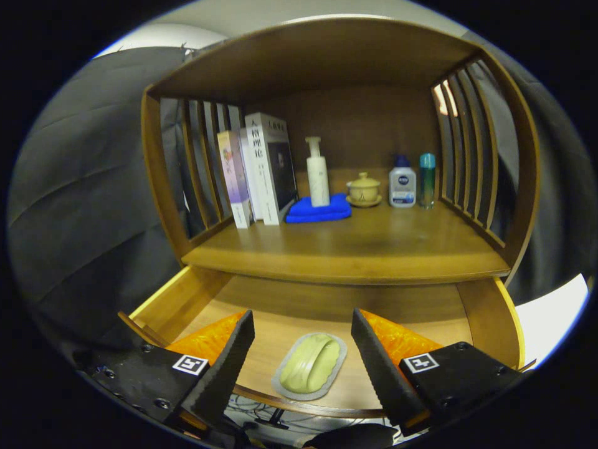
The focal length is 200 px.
The camera sees the folded blue cloth at (318, 210) at a depth of 41 centimeters.
From where the picture was taken, pixel (138, 253) is about 69 centimeters away.
The depth at the slim green bottle at (428, 179) is 37 centimeters.
From the lens, the white pump bottle at (317, 173) is about 43 centimeters away.
